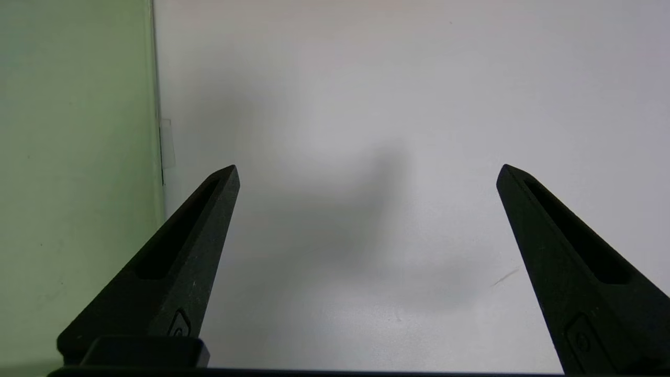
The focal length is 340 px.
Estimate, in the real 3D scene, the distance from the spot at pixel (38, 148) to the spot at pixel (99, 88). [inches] Just about 2.0 inches.
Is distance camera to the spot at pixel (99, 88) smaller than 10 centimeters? no
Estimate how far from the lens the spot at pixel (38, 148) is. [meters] Looks like 0.205 meters.
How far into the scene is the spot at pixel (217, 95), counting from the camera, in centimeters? Around 21.6 centimeters.
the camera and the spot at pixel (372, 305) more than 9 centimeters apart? yes
